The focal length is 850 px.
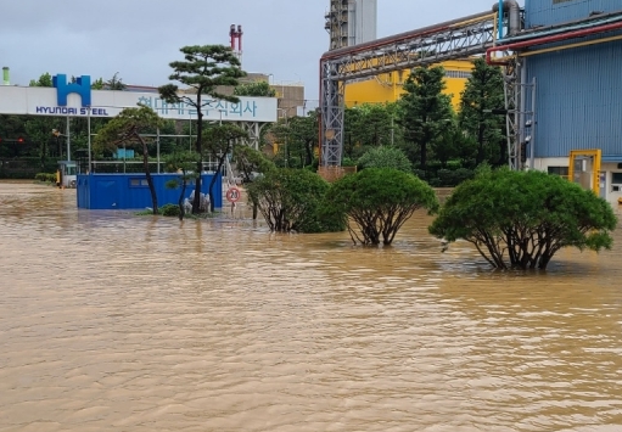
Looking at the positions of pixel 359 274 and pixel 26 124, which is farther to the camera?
pixel 26 124

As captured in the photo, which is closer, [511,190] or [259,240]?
[511,190]

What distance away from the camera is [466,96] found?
172 ft

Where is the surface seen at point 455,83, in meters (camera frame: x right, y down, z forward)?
(12.99, -11.89, 75.77)

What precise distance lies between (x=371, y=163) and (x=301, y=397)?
140 ft

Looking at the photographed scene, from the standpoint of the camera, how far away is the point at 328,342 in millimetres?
7613

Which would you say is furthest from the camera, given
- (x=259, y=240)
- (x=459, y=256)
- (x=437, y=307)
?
(x=259, y=240)

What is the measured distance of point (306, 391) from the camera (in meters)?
5.99

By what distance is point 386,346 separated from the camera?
746cm

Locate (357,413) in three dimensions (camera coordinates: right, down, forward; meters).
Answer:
(0.30, 1.28, 5.47)

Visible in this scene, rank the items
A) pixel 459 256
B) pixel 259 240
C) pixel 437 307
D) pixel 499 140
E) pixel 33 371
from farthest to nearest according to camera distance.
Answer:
pixel 499 140 → pixel 259 240 → pixel 459 256 → pixel 437 307 → pixel 33 371

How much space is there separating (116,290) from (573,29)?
29.5 m

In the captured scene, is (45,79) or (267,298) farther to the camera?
(45,79)

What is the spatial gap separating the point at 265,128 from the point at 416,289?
45137 millimetres

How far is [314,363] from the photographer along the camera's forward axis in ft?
22.4

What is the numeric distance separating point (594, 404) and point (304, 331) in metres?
3.11

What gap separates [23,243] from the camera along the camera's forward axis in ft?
53.6

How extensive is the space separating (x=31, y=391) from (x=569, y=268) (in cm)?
918

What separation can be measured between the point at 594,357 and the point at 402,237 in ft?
37.1

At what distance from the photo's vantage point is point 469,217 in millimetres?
12206

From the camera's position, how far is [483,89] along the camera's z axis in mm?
51173

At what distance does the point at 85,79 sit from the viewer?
1667 inches

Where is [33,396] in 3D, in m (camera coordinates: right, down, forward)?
(-1.91, 1.24, 5.84)
